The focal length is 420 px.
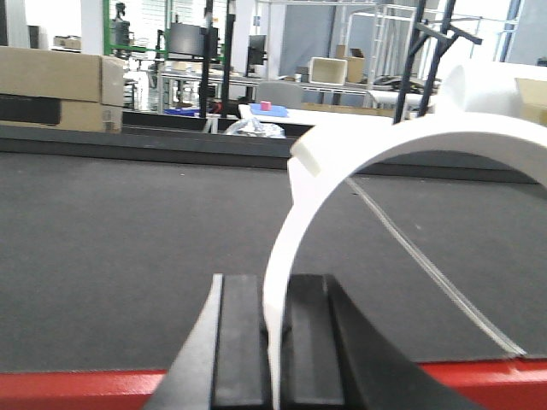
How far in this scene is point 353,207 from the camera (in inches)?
41.75

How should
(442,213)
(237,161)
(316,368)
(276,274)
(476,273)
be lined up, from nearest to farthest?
(316,368) → (276,274) → (476,273) → (442,213) → (237,161)

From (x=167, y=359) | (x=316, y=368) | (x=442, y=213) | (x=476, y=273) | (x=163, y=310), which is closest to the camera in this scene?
(x=316, y=368)

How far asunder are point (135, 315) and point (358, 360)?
56.1 cm

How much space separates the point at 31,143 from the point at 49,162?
77mm

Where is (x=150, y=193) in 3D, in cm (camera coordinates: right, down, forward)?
(-29.6, 0.9, 103.5)

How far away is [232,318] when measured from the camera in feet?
0.311

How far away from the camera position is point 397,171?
1345mm

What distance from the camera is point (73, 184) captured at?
1039 mm

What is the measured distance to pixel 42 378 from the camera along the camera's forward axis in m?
0.417

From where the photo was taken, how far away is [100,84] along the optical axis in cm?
120.4

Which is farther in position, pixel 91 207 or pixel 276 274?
pixel 91 207

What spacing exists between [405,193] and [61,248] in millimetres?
875

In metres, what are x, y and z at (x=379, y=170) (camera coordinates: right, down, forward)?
(0.337, -0.061, 1.332)

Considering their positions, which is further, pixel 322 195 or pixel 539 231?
pixel 539 231

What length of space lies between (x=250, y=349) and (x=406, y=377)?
0.030 meters

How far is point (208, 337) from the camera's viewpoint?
0.090 m

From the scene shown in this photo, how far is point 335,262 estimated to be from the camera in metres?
0.779

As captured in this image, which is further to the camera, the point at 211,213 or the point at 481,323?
the point at 211,213

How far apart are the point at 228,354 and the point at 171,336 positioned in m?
0.505

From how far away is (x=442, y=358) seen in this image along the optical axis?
0.566 m

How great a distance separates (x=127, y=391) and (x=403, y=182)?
106.1cm

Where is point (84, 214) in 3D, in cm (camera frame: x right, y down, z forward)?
(-39.0, 5.2, 88.4)
